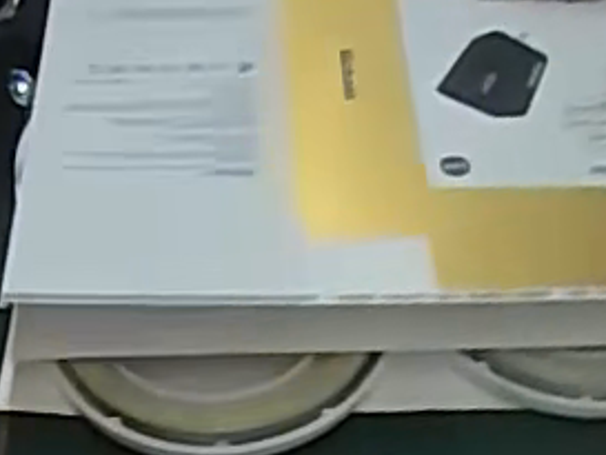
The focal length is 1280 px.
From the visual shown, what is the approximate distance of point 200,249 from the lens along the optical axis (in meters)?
0.46

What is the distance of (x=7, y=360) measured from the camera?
1.519 ft

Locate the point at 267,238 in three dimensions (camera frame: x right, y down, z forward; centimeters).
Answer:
(-1.3, 0.4, 47.0)

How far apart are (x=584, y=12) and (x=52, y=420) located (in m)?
0.28

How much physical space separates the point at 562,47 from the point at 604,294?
0.477 feet

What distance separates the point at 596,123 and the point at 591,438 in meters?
0.12

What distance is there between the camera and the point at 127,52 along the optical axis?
0.53 metres

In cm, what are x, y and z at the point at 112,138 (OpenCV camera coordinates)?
(-7.3, -3.4, 49.0)

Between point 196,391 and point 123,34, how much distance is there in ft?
0.54

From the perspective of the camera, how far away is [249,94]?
1.673ft

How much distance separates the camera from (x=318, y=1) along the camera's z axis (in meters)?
0.59

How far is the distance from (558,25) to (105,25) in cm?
19.8

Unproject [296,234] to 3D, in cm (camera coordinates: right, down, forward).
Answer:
(-0.2, 0.2, 47.3)

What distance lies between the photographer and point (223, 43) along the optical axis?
20.77 inches

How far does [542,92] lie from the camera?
1.700ft

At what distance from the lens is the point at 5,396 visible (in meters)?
0.47

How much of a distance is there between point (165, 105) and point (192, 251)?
72 mm

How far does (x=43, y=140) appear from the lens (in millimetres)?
499
